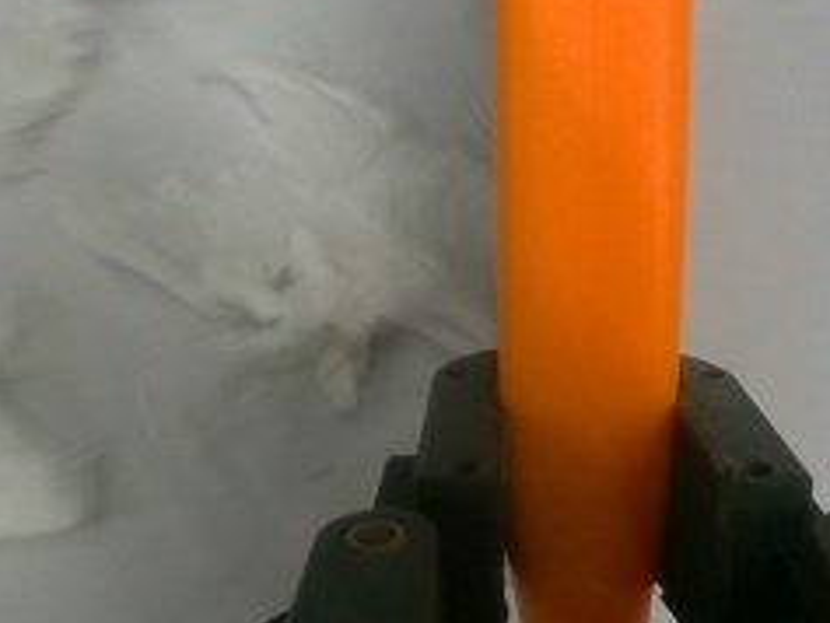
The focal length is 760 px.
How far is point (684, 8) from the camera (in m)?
0.080
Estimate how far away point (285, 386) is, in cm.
15.6
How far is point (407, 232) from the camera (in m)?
0.155
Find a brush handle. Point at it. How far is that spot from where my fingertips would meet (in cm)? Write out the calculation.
Where the fingertips would meet: pixel (570, 418), depth ~ 11.2 cm
Brush handle: pixel (593, 306), depth ~ 8.4 cm
Ahead = object depth - fingertip depth = 8.4 - 11.2 = -2.8 cm
Right of the fingertips ~ 0.0 cm
Down from the fingertips ~ -1.4 cm
Straight-line distance = sqrt(ahead**2 + right**2 + down**2) = sqrt((-2.8)**2 + 0.0**2 + (-1.4)**2) = 3.1 cm
